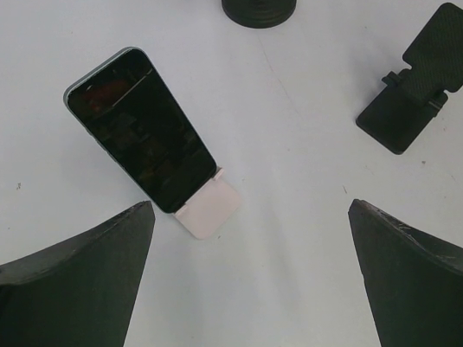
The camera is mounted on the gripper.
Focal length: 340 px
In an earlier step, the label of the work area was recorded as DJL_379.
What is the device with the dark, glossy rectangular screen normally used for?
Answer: It is normally used for making calls, sending messages and running applications.
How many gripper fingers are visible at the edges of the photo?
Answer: Two gripper fingers
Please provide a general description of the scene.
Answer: A smartphone with a dark screen lies against a small white stand on a pale, plain surface. A black hinged object is at the upper right, and part of a round black object is visible at the top edge. The dark fingers of a gripper extend into view from the lower left and lower right.
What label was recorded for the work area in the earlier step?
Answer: The label recorded for the work area was DJL_379.
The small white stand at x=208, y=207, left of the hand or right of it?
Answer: left
